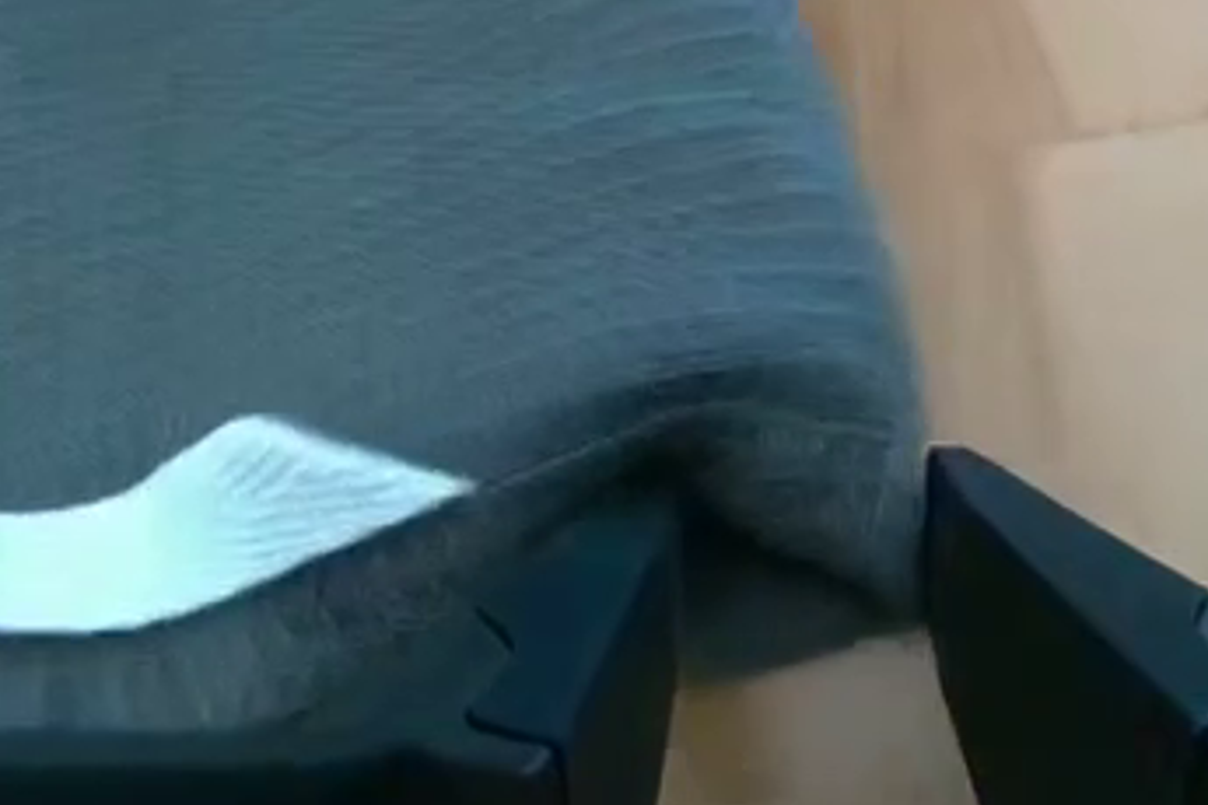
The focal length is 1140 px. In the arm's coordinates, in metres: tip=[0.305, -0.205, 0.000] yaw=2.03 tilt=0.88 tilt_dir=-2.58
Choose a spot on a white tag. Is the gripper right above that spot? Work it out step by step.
White tag: pixel (131, 526)
Where the gripper would land: (800, 523)
Offset right in the picture ~ -0.065 m
Offset up in the picture ~ 0.000 m
Picture right, in the arm's axes = (cos(yaw), sin(yaw)) = (cos(2.03), sin(2.03)) = (-0.443, 0.896)
Picture up, in the arm's axes = (-sin(yaw), cos(yaw)) = (-0.896, -0.443)
Move = offset right * picture right + offset up * picture up = -0.065 * (-0.443, 0.896) + 0.000 * (-0.896, -0.443) = (0.029, -0.058) m
Target = tip + move = (0.305, -0.205) + (0.029, -0.058) = (0.334, -0.263) m
Distance to move = sqrt(0.029**2 + (-0.058)**2) = 0.065 m
Lined up (within 0.02 m)? 0.065 >= 0.02, so no
